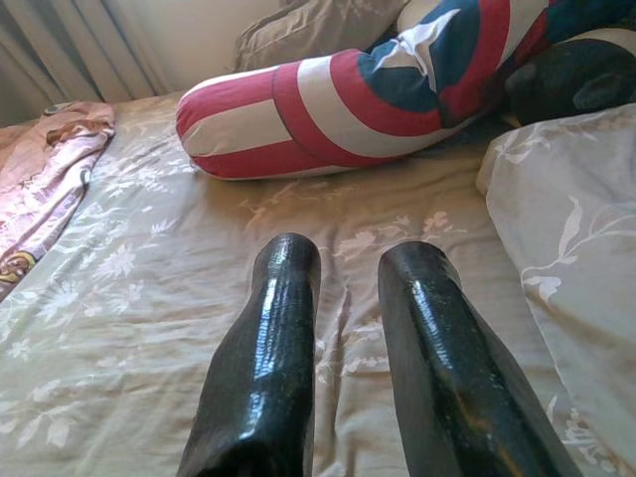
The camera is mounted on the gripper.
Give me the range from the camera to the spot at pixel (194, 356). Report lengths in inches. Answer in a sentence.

The range from the camera to the spot at pixel (194, 356) is 19.0 inches.

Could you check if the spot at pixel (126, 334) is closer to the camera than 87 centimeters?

Yes.

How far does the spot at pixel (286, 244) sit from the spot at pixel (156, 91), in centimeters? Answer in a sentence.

The vector from the spot at pixel (156, 91) to the spot at pixel (286, 244) has a length of 151.7 centimeters.

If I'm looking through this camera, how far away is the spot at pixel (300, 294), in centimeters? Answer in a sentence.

The depth of the spot at pixel (300, 294) is 7.6 centimeters.

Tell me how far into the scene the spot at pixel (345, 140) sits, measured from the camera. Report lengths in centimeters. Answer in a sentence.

From where the picture was taken, the spot at pixel (345, 140) is about 65.1 centimeters away.

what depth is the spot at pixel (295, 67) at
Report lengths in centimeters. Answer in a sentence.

Measured from the camera, the spot at pixel (295, 67) is 67.0 centimeters away.

